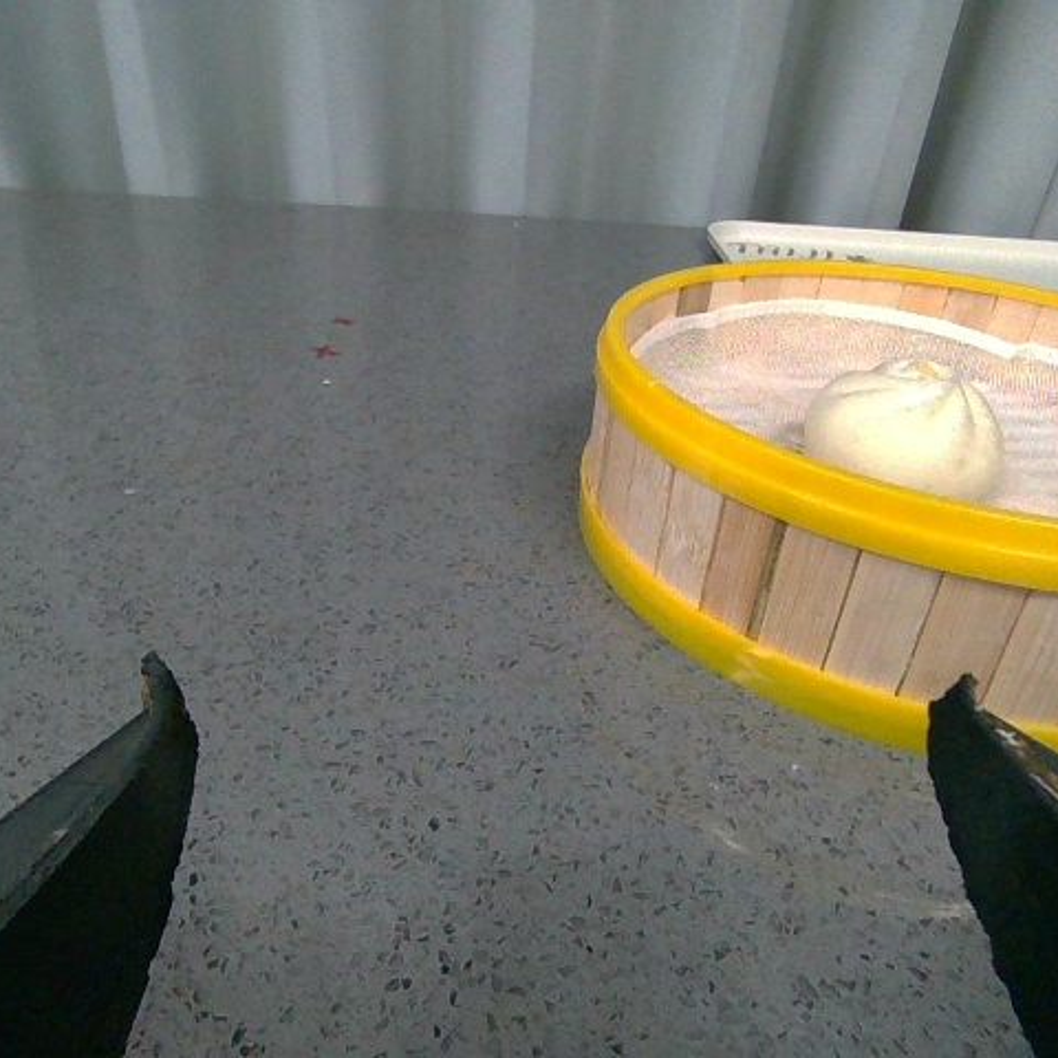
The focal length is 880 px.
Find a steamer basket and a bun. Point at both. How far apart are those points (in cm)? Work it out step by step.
Steamer basket: pixel (807, 585), depth: about 21.1 cm
Bun: pixel (904, 428), depth: about 25.3 cm
Gap across the image: about 6.2 cm
Depth gap = 25.3 - 21.1 = 4.2 cm
Distance = sqrt(gap across the image^2 + depth gap^2) = sqrt(6.2^2 + 4.2^2) = 7.5 cm
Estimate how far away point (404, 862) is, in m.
0.183
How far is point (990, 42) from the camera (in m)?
0.641
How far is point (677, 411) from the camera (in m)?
0.229
